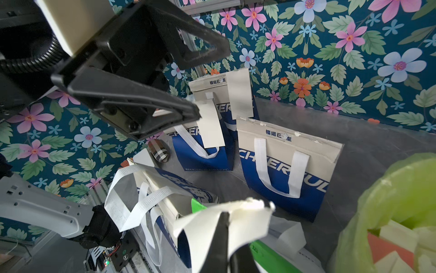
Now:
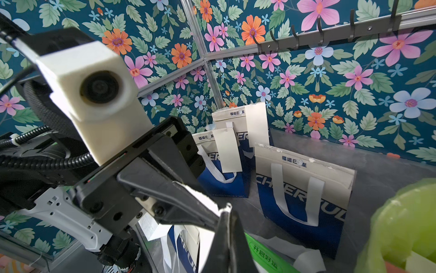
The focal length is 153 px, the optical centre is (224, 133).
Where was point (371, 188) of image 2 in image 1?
[350, 154]
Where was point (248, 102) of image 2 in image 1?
[231, 68]
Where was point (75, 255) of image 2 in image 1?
[58, 238]
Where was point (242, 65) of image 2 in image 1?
[223, 23]
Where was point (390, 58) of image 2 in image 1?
[388, 12]
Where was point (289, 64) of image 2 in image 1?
[276, 21]
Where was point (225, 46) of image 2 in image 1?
out of view
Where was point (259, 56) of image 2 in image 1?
[242, 10]
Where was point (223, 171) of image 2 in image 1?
[205, 146]
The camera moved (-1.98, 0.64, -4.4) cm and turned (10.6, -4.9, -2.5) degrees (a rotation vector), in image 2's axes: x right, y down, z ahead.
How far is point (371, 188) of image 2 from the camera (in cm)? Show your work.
Match in image 1: (350, 154)
Lens distortion: small
With the camera's turn undone = (350, 154) rotated by (-10.6, 4.9, 2.5) degrees = (379, 194)
Shift in x = 379 − 371 = 8 px, too small to triangulate
Depth by eye ≈ 46.2 cm
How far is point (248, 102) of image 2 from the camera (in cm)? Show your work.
Match in image 1: (231, 68)
Lens distortion: small, but non-square pixels can throw off triangulation
Depth by eye ≈ 88.1 cm
